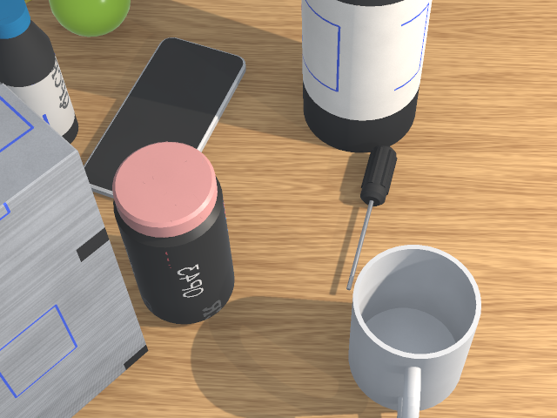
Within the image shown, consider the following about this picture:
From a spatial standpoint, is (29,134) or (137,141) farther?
(137,141)

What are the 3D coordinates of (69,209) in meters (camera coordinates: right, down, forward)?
(-0.104, 0.000, 0.473)

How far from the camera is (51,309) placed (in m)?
0.52

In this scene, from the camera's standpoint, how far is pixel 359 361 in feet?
1.95

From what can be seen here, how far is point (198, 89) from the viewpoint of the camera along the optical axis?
0.75 metres

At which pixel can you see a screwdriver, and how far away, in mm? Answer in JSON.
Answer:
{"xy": [374, 189], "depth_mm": 684}

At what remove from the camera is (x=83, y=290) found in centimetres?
53.2

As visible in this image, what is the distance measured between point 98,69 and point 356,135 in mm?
224

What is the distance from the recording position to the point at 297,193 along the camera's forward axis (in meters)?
0.71

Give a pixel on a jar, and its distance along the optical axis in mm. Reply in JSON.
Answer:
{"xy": [175, 231], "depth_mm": 550}

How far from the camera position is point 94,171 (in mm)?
713

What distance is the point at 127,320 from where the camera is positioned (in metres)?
0.59

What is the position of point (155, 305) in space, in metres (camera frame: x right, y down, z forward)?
(-0.082, 0.064, 0.632)

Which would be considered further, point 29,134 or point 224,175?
point 224,175

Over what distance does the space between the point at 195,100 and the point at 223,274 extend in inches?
7.14

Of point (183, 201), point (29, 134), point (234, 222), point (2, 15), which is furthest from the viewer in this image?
point (234, 222)

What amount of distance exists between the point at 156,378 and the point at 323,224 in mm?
163

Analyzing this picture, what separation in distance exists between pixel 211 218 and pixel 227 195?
0.469 ft

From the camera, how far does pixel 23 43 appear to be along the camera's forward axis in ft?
2.12
